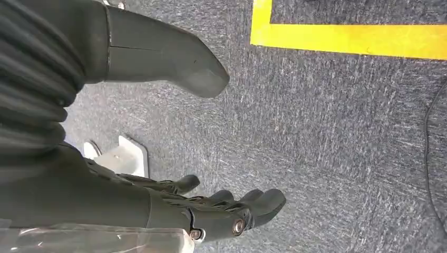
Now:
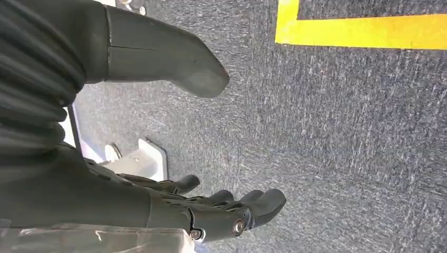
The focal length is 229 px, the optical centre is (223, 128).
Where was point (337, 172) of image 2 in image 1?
[306, 165]
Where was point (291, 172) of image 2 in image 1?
[266, 166]
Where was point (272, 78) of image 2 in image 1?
[248, 78]
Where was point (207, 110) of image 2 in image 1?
[187, 107]
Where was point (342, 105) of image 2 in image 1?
[310, 103]
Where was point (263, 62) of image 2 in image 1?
[239, 62]
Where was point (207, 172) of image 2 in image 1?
[188, 167]
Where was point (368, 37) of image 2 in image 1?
[332, 42]
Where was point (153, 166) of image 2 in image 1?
[134, 162]
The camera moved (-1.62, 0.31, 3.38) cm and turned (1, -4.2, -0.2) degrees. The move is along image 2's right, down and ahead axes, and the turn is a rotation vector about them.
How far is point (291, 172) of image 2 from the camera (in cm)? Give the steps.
In image 1: (266, 166)
Lens distortion: small
With the camera's turn undone = (266, 166) rotated by (-1, 4.2, 0.2) degrees = (284, 171)
Shift in x = 284 − 291 = -7 px, too small to triangulate
Depth by eye ≈ 72.0 cm
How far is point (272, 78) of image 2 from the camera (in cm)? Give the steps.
In image 1: (248, 78)
Lens distortion: small
With the camera's turn undone = (248, 78) rotated by (-1, 4.2, 0.2) degrees = (265, 82)
Shift in x = 265 − 272 = -7 px, too small to triangulate
Depth by eye ≈ 69.2 cm
